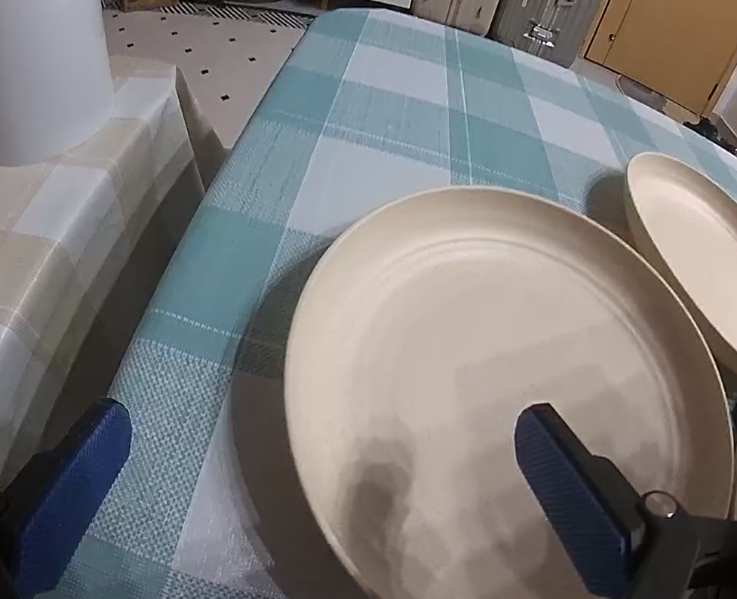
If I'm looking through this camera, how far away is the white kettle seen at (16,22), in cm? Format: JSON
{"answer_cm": 24.2}
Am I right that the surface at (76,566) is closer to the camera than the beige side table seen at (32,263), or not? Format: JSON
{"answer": true}
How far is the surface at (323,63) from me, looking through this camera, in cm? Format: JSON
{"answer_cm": 34.3}
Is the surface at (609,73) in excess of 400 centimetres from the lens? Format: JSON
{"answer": false}
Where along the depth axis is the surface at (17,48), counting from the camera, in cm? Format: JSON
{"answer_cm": 25.9}
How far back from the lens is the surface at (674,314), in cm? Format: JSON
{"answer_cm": 22.1}
